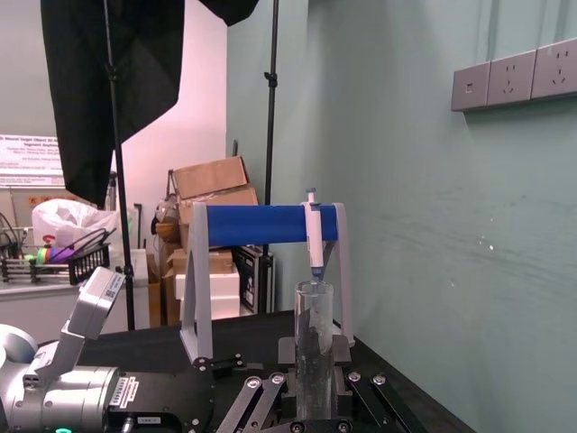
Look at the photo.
Quick one: the pipette stand nearer the lens than the spot at (281, 62)? Answer yes or no.
Answer:
Yes
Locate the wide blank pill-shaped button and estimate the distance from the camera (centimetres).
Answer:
I'd need a view that shows the wide blank pill-shaped button, and this one doesn't.
Tell me the distance from the camera to the spot at (563, 31). In centimetres, please.
Answer:
Somewhere near 61.7cm.
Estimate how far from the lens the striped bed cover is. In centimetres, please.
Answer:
There isn't a striped bed cover in this view.
